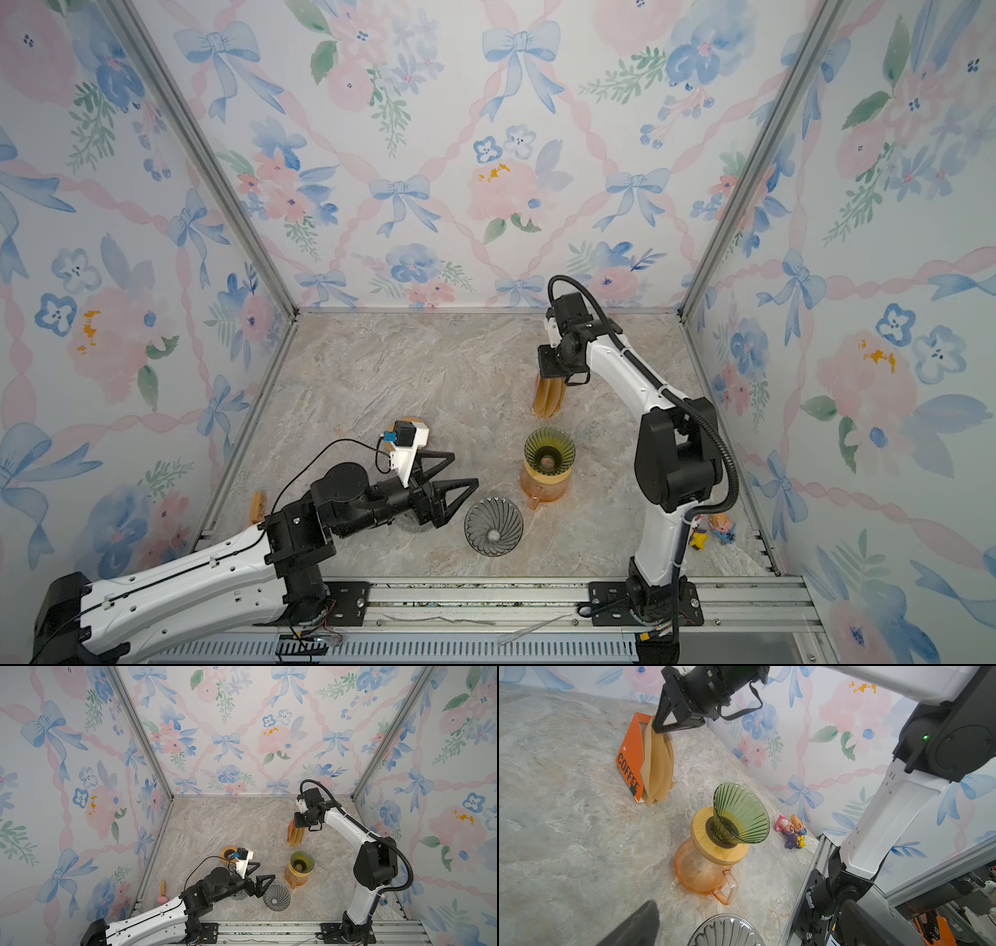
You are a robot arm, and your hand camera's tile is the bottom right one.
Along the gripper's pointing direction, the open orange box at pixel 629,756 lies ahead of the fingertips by 30.6 centimetres.
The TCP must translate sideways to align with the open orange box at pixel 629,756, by 23.1 centimetres left.
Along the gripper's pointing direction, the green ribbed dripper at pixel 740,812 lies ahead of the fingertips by 21.3 centimetres.
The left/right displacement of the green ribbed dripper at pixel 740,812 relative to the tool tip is 1.6 centimetres left.
